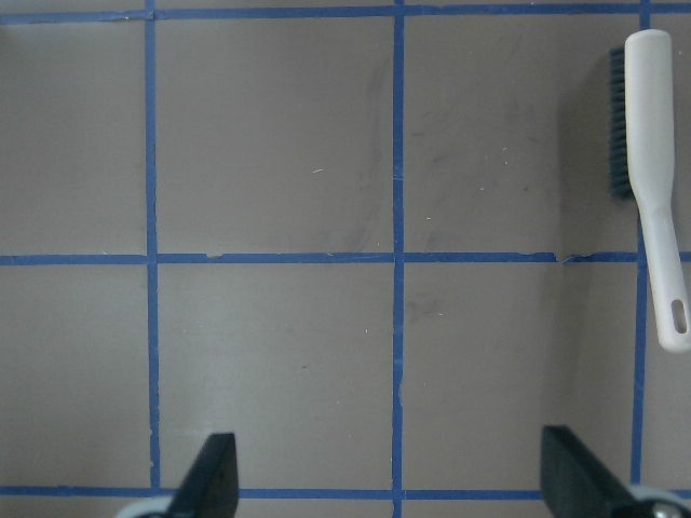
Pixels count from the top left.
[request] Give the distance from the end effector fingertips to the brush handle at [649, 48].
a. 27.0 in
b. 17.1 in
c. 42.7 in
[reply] b
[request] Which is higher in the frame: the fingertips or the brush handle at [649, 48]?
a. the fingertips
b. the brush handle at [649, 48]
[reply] b
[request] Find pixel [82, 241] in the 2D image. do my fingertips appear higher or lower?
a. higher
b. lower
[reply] b
